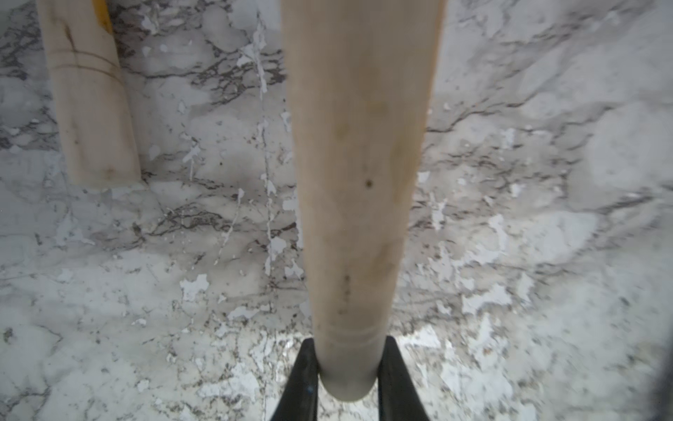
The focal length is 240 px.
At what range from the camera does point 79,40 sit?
9.9 cm

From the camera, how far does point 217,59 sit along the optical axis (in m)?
0.120

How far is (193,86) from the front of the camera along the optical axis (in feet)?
0.393

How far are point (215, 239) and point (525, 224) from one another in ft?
0.539

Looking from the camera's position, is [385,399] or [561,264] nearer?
[385,399]

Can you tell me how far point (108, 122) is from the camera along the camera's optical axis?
102 mm

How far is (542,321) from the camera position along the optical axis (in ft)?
0.424

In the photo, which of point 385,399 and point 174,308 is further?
point 174,308

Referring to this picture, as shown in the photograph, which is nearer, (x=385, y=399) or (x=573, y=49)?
(x=385, y=399)

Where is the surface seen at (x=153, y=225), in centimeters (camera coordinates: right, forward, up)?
(-9.7, 12.3, -0.6)

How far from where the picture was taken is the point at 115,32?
118 mm

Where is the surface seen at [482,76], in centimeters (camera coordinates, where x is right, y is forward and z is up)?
(7.4, 12.2, 6.7)

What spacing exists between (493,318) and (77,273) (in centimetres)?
22.2

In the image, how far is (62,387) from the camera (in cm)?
12.6

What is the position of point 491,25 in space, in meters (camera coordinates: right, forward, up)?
(0.078, 0.121, 0.091)

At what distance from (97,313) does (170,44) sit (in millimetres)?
136

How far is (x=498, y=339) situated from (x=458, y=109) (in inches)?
4.63

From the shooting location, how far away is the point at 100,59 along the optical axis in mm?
103

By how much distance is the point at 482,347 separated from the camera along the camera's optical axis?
129 millimetres

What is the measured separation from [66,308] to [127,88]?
11.2cm

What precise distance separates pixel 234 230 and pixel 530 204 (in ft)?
0.515
